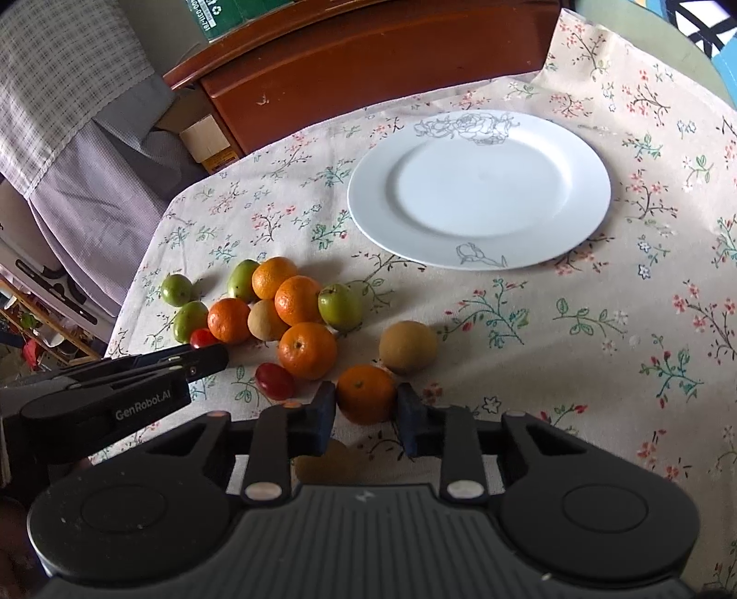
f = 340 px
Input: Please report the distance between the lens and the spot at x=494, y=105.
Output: Around 12 in
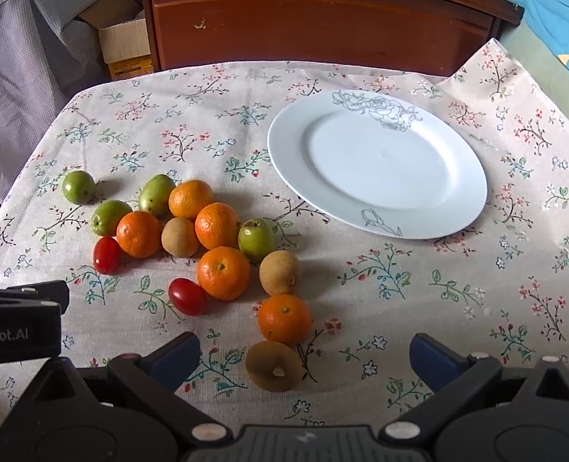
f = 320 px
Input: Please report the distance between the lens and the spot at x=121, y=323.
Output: Around 7 in
